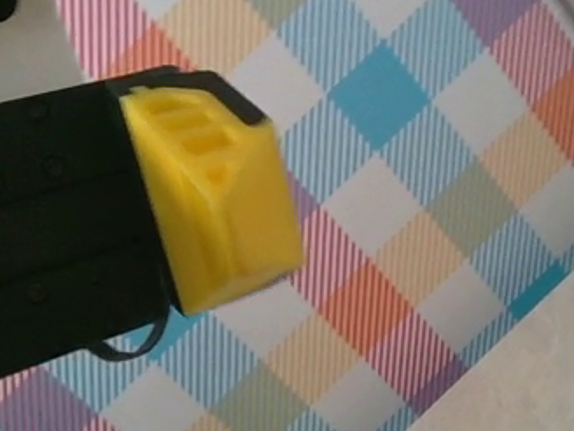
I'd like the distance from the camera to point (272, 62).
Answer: ~75.6 cm
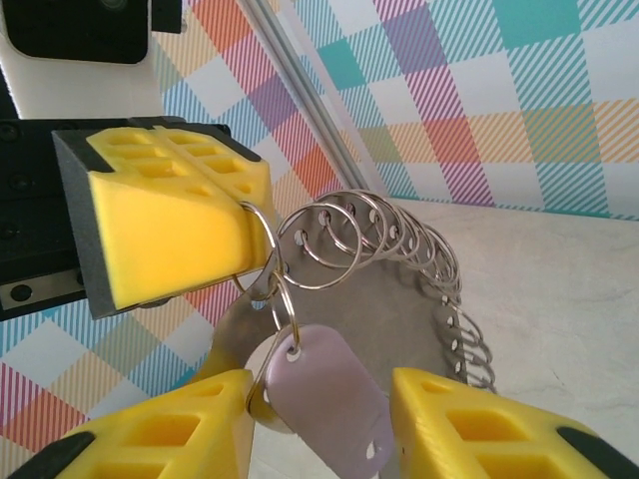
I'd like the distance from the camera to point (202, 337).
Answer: ~79.9 cm
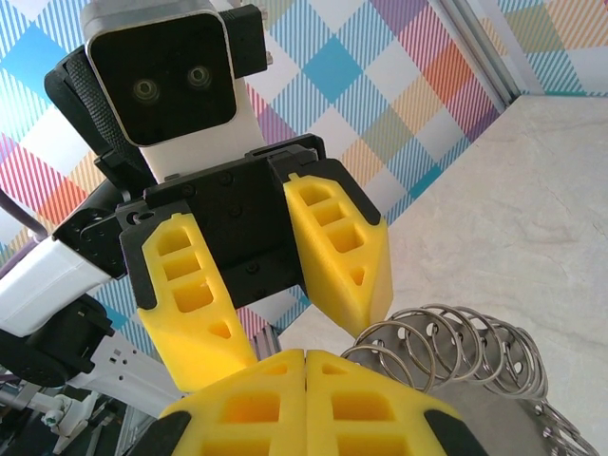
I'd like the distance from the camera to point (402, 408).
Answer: ~6.3 cm
